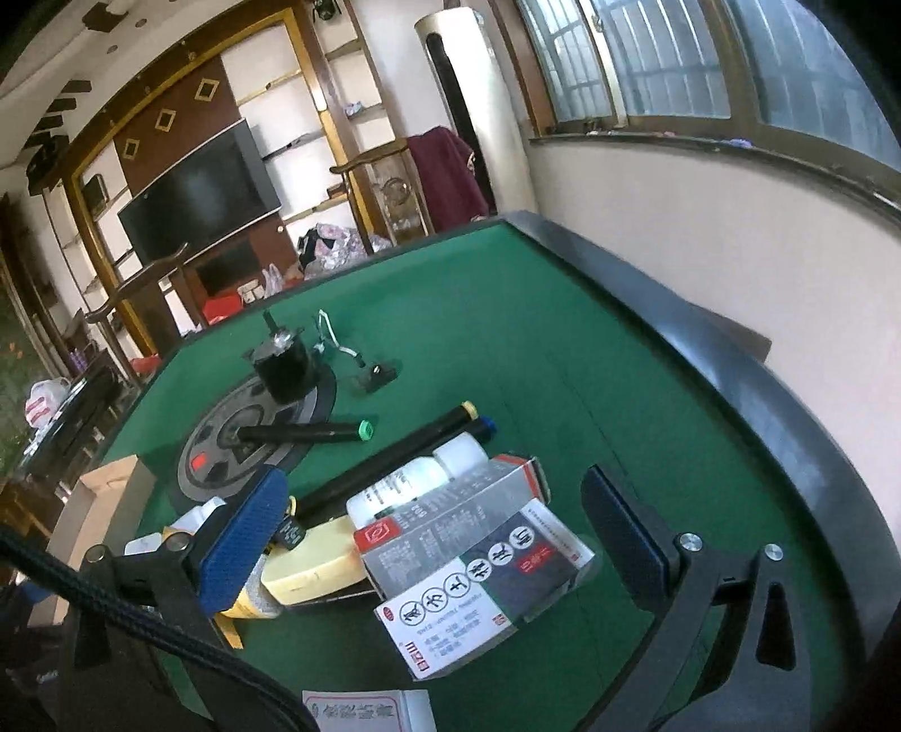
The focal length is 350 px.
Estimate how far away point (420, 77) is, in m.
1.46
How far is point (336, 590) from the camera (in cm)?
14.9
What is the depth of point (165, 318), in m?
0.86
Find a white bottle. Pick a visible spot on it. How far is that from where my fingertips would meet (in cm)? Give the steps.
Where the fingertips would meet: at (436, 467), depth ≈ 12.9 cm
White bottle: at (461, 453), depth ≈ 17.7 cm
Forward = object depth - fingertip depth = 17.7 - 12.9 = 4.8 cm
Right of the fingertips ≈ 1.4 cm
Down from the fingertips ≈ 0.6 cm
Total distance = √(forward² + right² + down²) = √(4.8² + 1.4² + 0.6²) = 5.0 cm
